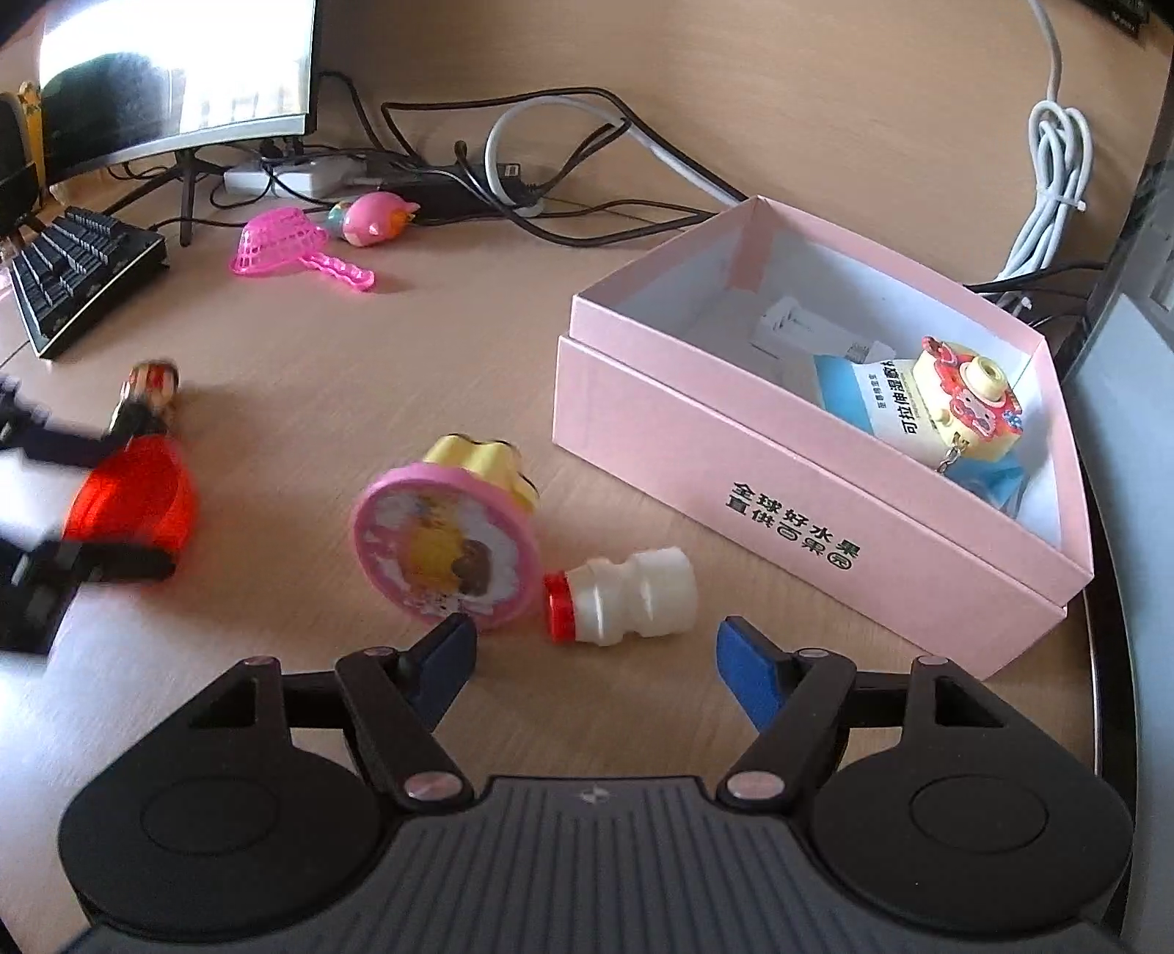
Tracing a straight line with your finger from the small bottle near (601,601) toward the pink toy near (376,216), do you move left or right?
left

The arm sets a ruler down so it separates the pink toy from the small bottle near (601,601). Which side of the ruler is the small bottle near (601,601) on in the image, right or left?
right

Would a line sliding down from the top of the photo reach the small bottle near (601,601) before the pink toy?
no

